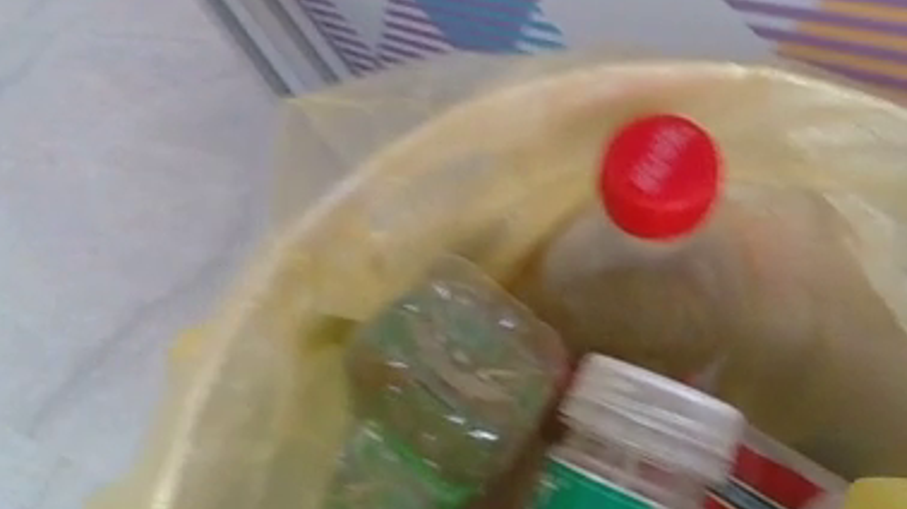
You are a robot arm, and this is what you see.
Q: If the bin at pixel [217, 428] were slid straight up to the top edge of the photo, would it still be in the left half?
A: yes
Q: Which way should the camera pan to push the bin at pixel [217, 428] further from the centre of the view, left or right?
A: right
